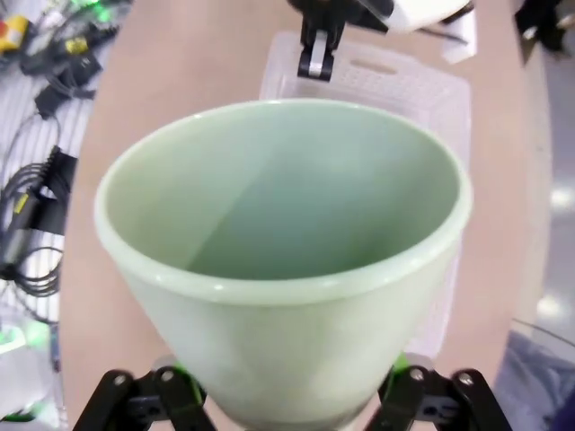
<question>Find the real distance, not the image one, between the surface at <266, 203> and the surface at <172, 201>. Use cm. Leave out the unit.</question>
<answer>3.8</answer>
<question>Give the depth of the surface at <290, 234> relative to the camera. Use cm. Leave out the unit.</question>
<answer>13.6</answer>
<question>Please identify which of the surface at <343, 155> and the surface at <73, 249> is nearest the camera.</question>
<answer>surface at <343, 155></answer>
<question>How much distance separates the camera from the surface at <505, 278>? Use cm. Leave out the unit.</question>
<answer>36.4</answer>
